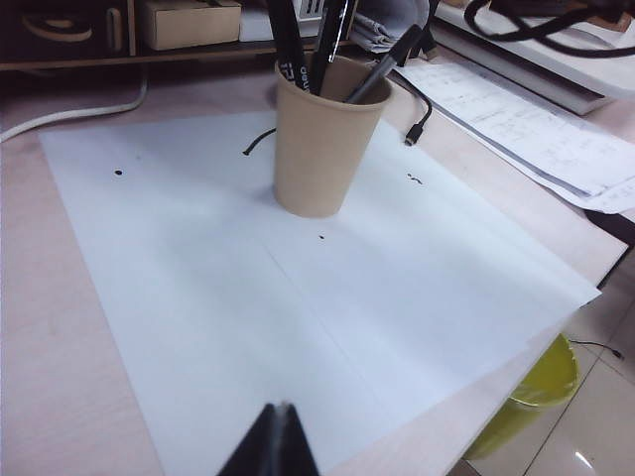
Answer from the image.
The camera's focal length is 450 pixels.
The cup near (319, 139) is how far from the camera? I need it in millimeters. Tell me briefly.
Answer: The cup near (319, 139) lies at roughly 271mm from the camera.
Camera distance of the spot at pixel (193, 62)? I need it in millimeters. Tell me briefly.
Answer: The spot at pixel (193, 62) lies at roughly 469mm from the camera.
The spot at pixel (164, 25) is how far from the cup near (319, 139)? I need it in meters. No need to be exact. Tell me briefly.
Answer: The real-world distance between the cup near (319, 139) and the spot at pixel (164, 25) is approximately 0.19m.
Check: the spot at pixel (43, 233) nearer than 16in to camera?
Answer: Yes
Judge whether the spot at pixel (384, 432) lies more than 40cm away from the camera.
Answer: No
